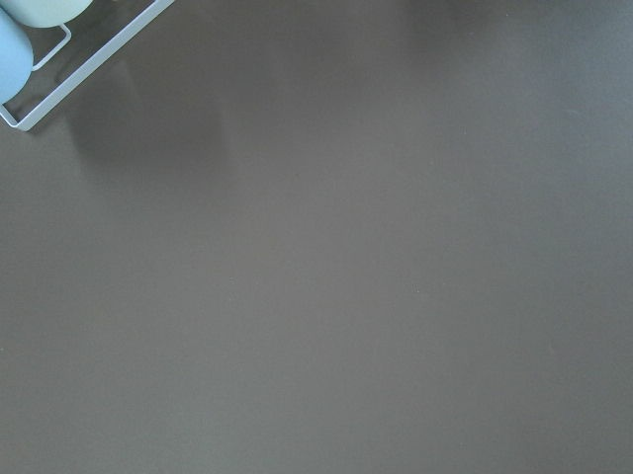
(1) At what distance from the camera does the spot at pixel (334, 427) appear?
Solution: about 37.1 cm
(2) Where along the depth axis is the spot at pixel (444, 194), counting from the camera?
Solution: about 36.5 cm
(3) Given 20 cm, is the spot at pixel (203, 120) nearer the camera than that? Write 1 for yes and 0 for no.
Solution: 0
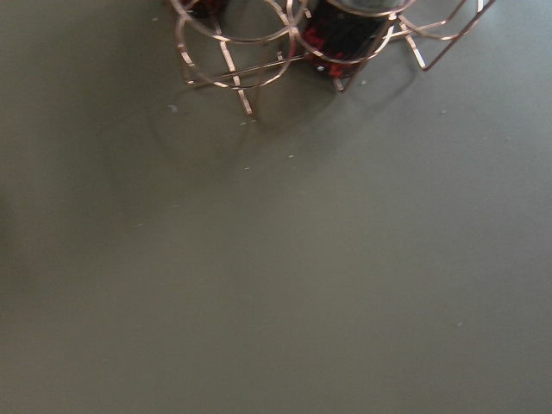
(4) At what distance from the camera does the spot at pixel (419, 298) appear?
Solution: about 34.6 cm
(5) Where along the depth axis is the spot at pixel (353, 174), counting from the camera?
Solution: about 35.9 cm
(6) Given 20 cm, is the spot at pixel (269, 28) nearer the camera than that? Write 1 for yes and 0 for no.
Solution: 0
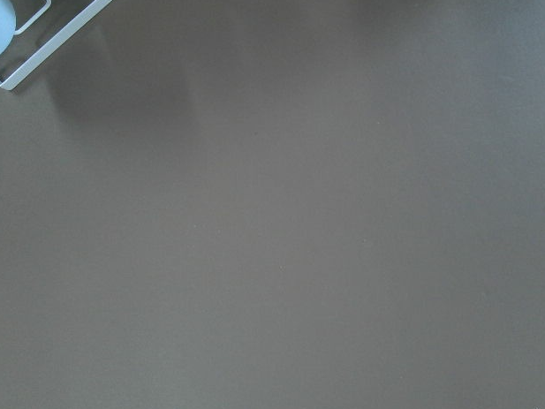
(7) At what distance from the camera does the spot at pixel (320, 244) appear?
Solution: about 36.3 cm
(8) Where along the depth axis is the spot at pixel (255, 134), counting from the camera?
Solution: about 36.2 cm
(9) Given 20 cm, is the spot at pixel (288, 381) nearer the camera than that? Write 1 for yes and 0 for no.
Solution: 0
